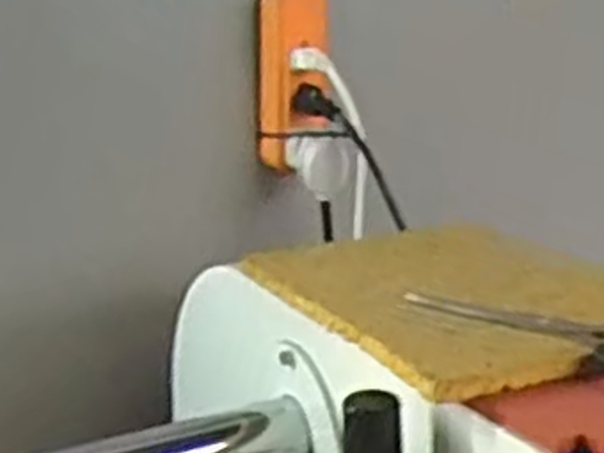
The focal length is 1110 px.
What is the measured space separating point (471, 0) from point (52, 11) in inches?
15.87

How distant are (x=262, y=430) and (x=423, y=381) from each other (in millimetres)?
247

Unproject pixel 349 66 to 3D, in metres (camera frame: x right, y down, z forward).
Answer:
(0.042, -0.144, 1.000)

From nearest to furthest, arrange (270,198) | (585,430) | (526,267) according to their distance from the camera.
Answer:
(585,430) < (526,267) < (270,198)

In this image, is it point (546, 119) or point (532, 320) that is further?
point (546, 119)

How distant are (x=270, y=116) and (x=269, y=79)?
0.034m

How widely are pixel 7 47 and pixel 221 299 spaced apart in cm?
27.9

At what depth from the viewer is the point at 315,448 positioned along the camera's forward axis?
68.3cm

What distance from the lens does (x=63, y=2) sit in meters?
0.959

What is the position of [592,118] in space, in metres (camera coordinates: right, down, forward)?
(0.325, -0.121, 1.223)

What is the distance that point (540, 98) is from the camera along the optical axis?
117.7 cm

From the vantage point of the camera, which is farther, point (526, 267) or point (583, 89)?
point (583, 89)

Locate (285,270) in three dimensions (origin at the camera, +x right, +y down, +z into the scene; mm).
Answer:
(-10, 27, 679)

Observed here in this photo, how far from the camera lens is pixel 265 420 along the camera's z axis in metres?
0.744

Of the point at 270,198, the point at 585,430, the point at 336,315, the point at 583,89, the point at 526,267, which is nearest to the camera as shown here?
the point at 585,430

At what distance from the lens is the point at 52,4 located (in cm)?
95.3

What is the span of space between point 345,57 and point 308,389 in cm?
41.0

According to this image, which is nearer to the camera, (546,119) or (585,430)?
(585,430)

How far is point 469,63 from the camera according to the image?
1.102 meters

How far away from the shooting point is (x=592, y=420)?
48.4cm

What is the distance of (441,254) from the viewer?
70.9 cm

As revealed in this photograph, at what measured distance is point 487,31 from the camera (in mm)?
1108

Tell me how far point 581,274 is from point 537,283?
3.0 cm
